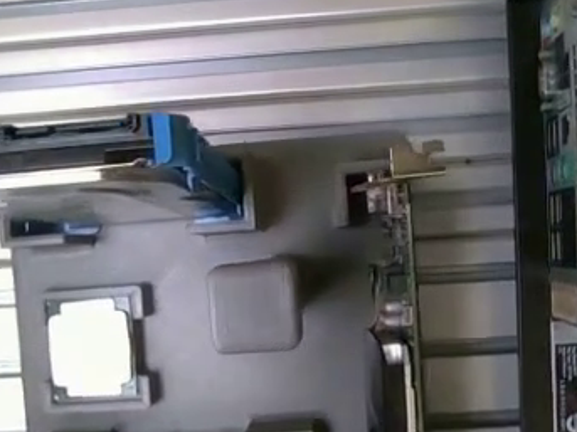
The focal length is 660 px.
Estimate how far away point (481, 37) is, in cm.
34.8
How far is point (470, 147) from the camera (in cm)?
35.0
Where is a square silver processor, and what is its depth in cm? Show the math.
Location: (93, 345)
Edge pixels: (92, 292), (101, 400)
Apparent size = √((101 − 92)² + (400 − 292)²) = 108 px
Actual size ≈ 5.7 cm
Depth = focal length × actual size / apparent size = 660 × 5.7 / 108 = 34.8 cm
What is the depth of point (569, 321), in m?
0.306
